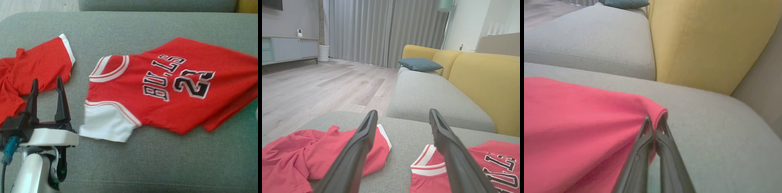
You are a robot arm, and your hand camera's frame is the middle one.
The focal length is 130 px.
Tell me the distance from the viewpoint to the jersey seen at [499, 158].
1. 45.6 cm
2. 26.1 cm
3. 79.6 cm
2
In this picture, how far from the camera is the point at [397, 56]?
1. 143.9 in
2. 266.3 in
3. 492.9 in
1
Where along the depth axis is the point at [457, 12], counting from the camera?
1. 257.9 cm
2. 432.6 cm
1
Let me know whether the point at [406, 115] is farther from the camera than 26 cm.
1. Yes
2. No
1
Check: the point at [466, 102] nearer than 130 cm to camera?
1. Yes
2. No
1
